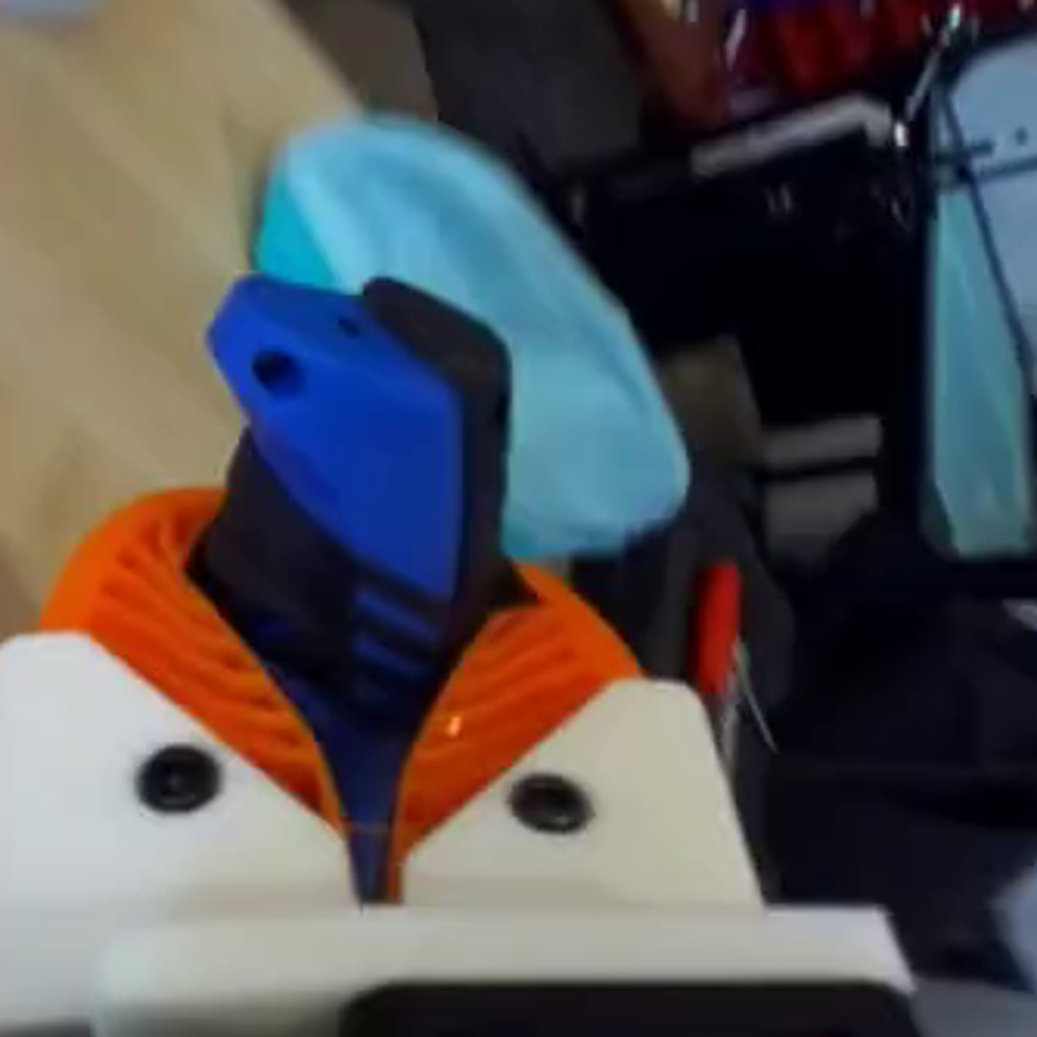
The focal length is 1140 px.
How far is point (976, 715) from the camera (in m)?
1.292
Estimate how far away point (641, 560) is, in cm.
55.2
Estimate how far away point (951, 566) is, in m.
1.341
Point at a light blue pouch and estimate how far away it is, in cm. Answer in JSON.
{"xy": [389, 200], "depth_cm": 39.9}
